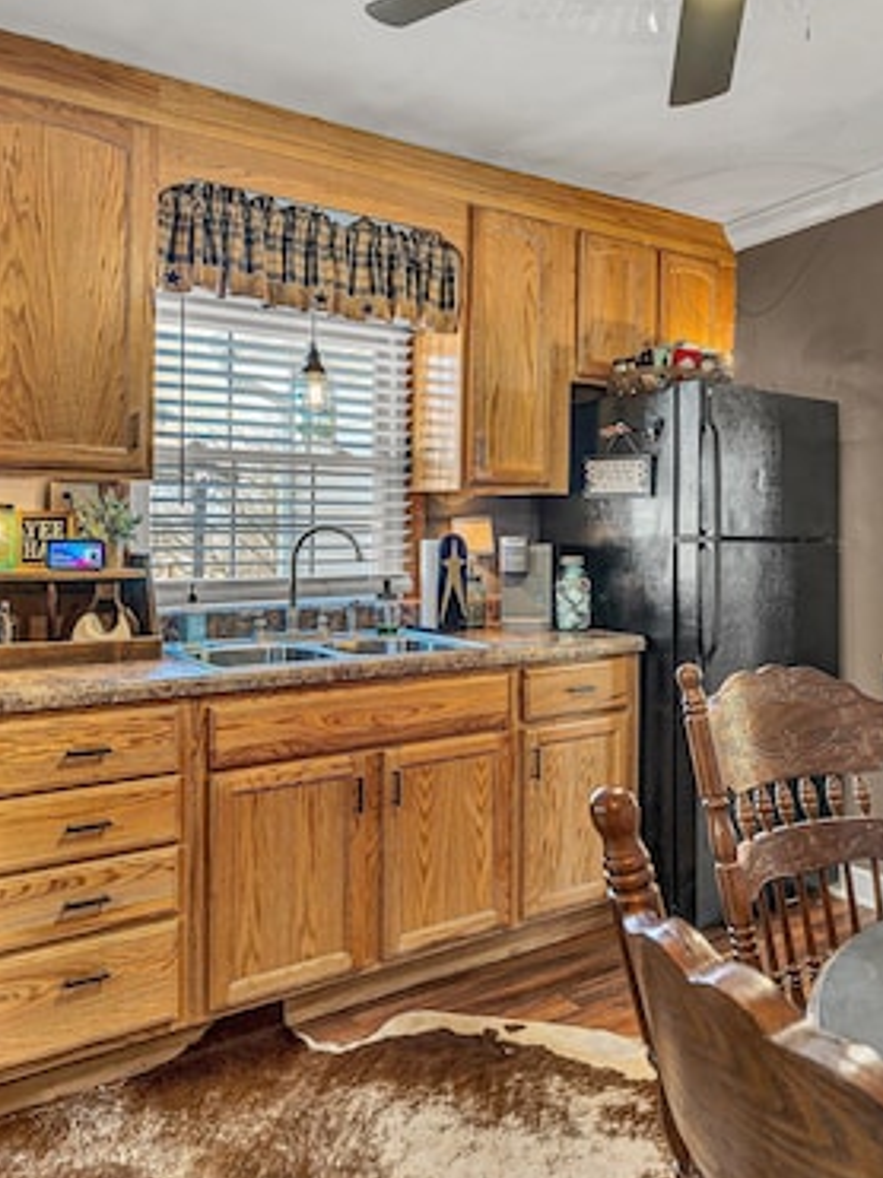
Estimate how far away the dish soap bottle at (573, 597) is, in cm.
336.7
